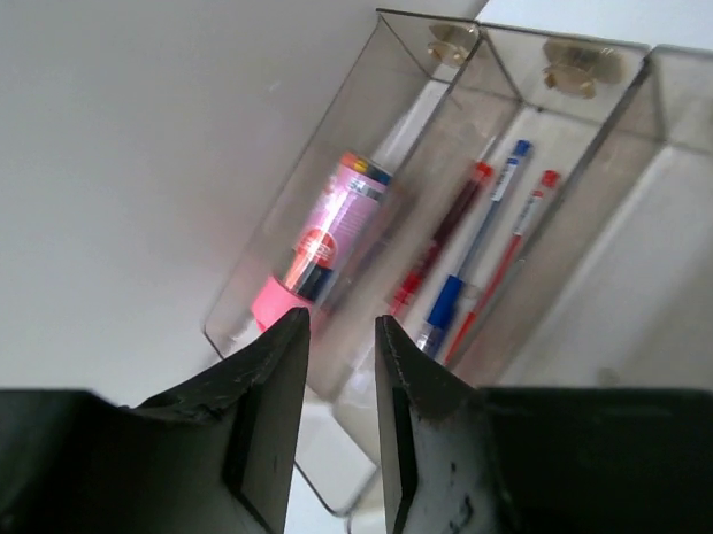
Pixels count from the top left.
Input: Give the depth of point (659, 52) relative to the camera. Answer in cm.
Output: 16.2 cm
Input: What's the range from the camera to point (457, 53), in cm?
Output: 25.7 cm
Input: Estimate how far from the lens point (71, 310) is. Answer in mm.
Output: 271 mm
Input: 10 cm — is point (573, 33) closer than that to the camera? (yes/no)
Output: no
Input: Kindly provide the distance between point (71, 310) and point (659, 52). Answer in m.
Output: 0.320 m
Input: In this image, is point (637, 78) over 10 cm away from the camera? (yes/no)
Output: yes
